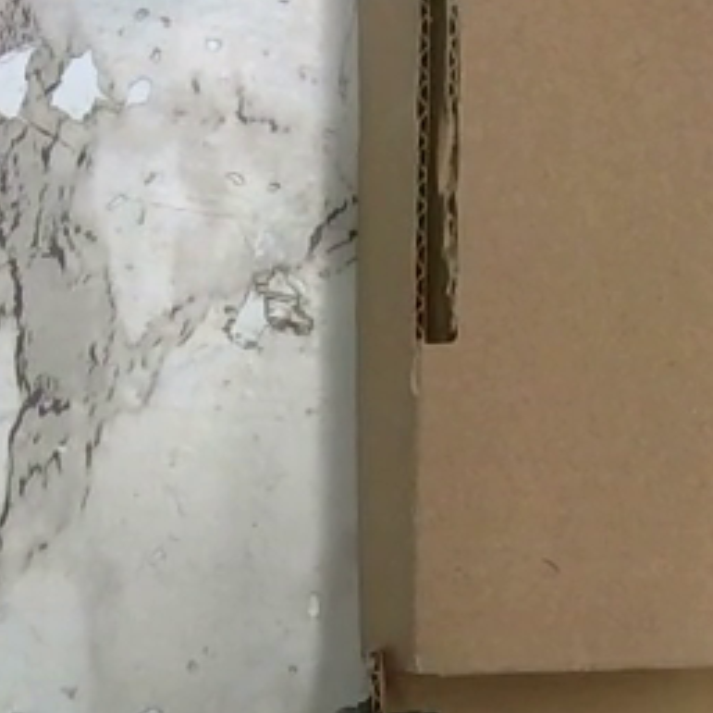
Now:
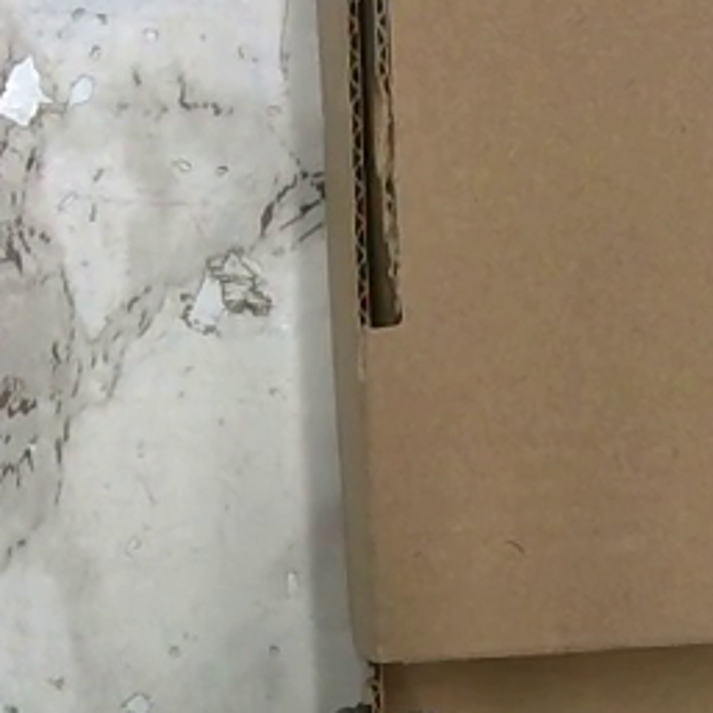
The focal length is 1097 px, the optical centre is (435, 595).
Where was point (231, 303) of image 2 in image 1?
[274, 320]
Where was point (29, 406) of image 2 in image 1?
[61, 406]
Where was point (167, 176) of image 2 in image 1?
[220, 187]
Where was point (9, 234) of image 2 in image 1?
[54, 229]
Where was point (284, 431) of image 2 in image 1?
[317, 452]
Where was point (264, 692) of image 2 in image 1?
[280, 712]
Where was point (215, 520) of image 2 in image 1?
[242, 536]
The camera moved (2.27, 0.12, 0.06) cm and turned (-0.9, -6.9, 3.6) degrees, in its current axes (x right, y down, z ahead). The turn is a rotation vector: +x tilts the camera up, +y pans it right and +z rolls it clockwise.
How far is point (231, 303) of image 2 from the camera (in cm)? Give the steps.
Match in image 1: (274, 320)
Lens distortion: small
Corrected for the turn = (274, 320) rotated by (0.9, 6.9, -3.6) degrees = (389, 311)
Disparity in x = 389 - 231 = 158 px
Pixels from centre = 389 - 435 = -46 px
Depth = (focal length * move right - pixels from centre * move ahead) / disparity = (1097 * 2.27 - (-46) * 0.06) / 158 = (2490.19 - (-2.76)) / 158 = 2492.95 / 158 = 15.8 cm
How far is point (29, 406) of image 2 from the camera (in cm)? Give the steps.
Match in image 1: (61, 406)
Lens distortion: small
Corrected for the turn = (61, 406) rotated by (0.9, 6.9, -3.6) degrees = (191, 414)
Disparity in x = 191 - 29 = 162 px
Pixels from centre = 191 - 435 = -244 px
Depth = (focal length * move right - pixels from centre * move ahead) / disparity = (1097 * 2.27 - (-244) * 0.06) / 162 = (2490.19 - (-14.64)) / 162 = 2504.83 / 162 = 15.5 cm
